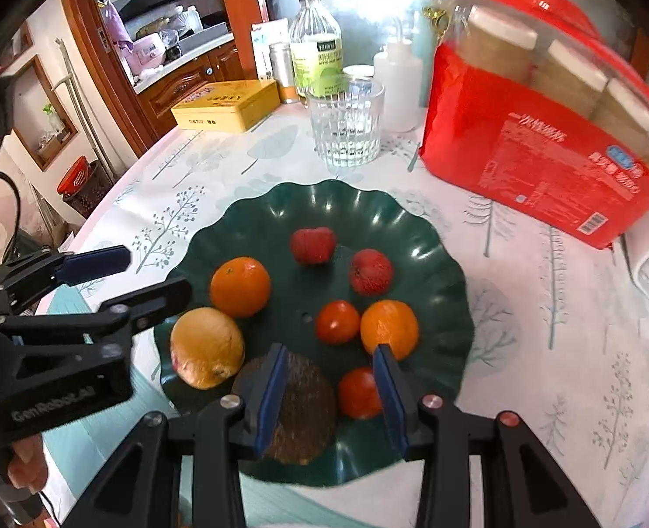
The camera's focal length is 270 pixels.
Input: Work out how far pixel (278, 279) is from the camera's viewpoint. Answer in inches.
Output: 8.5 in
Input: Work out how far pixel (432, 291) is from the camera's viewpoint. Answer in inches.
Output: 7.4 in
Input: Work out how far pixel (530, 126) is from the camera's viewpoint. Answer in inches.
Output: 5.8 in
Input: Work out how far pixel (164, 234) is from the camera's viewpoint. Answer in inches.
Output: 10.5 in
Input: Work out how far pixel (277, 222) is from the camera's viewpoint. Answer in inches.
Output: 9.3 in
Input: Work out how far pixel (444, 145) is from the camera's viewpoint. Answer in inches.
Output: 8.9 in
